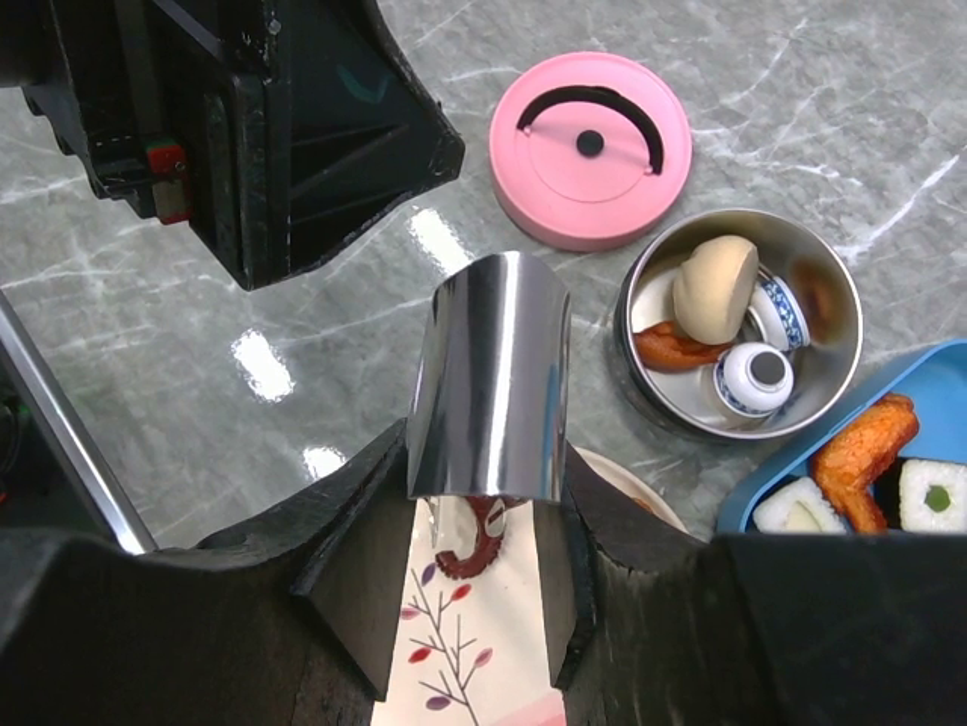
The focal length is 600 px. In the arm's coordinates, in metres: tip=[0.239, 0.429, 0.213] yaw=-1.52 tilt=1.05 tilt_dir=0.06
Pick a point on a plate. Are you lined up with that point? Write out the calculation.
Plate: pixel (472, 646)
Where the gripper would land if lowered straight down: (473, 433)
Gap right in the picture ≈ -0.012 m
Gap up in the picture ≈ -0.105 m
Picture right, in the arm's axes = (cos(yaw), sin(yaw)) = (cos(-1.52), sin(-1.52)) = (0.051, -0.999)
Picture up, in the arm's axes = (-sin(yaw), cos(yaw)) = (0.999, 0.051)
Move = gap right × picture right + gap up × picture up = -0.012 × (0.051, -0.999) + (-0.105) × (0.999, 0.051) = (-0.106, 0.007) m
Goal = tip + move = (0.239, 0.429) + (-0.106, 0.007) = (0.133, 0.436) m
Length of the move = √((-0.106)² + 0.007²) = 0.106 m
Lined up (within 0.02 m)? 0.106 ≥ 0.02, so no
